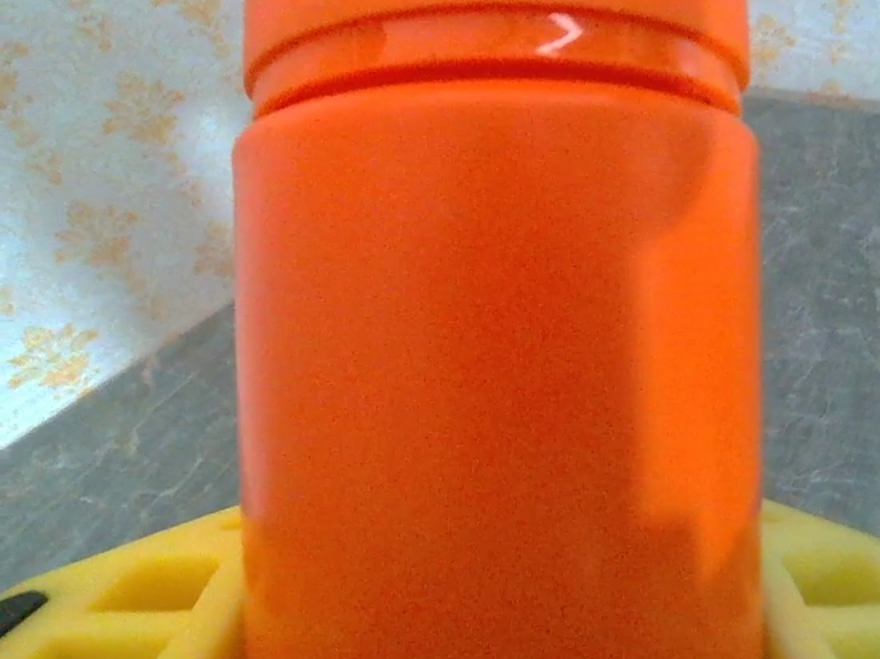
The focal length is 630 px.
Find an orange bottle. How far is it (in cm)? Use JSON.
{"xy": [496, 159], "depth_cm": 4.7}
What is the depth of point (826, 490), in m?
0.29
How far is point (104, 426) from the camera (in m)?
0.43
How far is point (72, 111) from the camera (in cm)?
41.6
